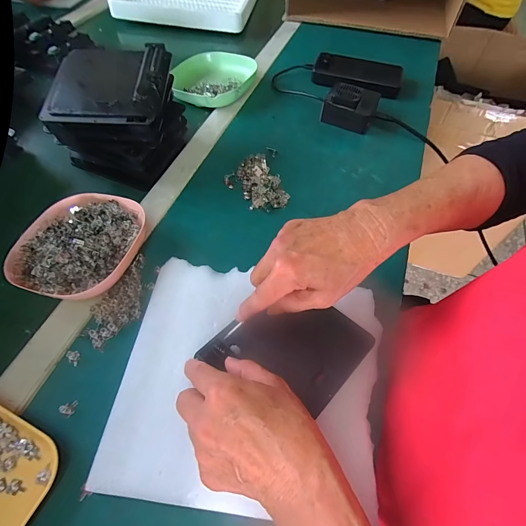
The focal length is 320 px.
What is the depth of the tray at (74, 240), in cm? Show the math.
Opposite edges: (10, 249), (140, 248)
Physical span ≈ 14.6 cm
Span in pixels = √((140 - 10)² + (249 - 248)²) = 130 px
Distance = focal length × physical span / span in pixels = 320 × 14.6 / 130 = 35.9 cm
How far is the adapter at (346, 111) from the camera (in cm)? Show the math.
Opposite edges: (324, 99), (374, 115)
Physical span ≈ 8.6 cm
Span in pixels = √((374 - 324)² + (115 - 99)²) = 52 px
Distance = focal length × physical span / span in pixels = 320 × 8.6 / 52 = 52.9 cm
